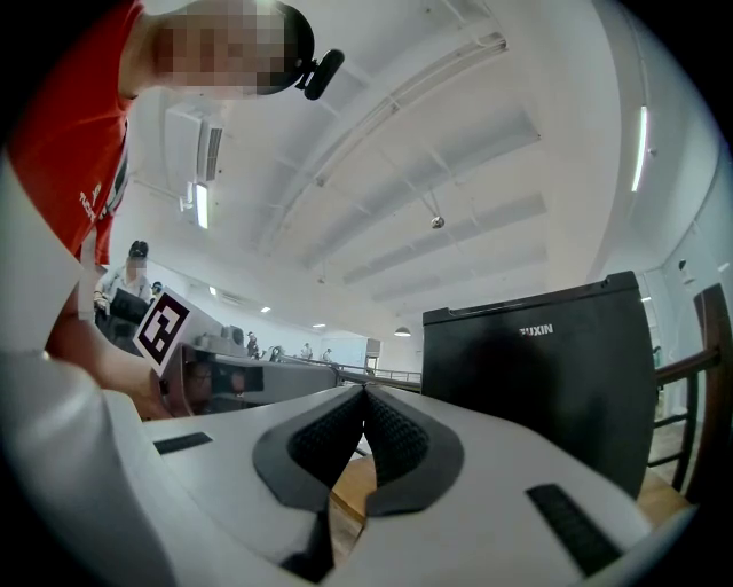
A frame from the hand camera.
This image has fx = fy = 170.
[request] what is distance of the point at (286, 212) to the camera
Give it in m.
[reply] roughly 2.789 m
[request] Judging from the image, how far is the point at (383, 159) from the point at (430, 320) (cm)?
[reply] roughly 257.9 cm
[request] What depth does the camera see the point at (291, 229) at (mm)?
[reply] roughly 3373 mm
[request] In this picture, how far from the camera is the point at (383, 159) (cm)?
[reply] roughly 202.9 cm
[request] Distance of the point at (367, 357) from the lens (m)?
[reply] roughly 5.831 m
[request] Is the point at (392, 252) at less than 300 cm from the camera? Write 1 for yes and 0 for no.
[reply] 0
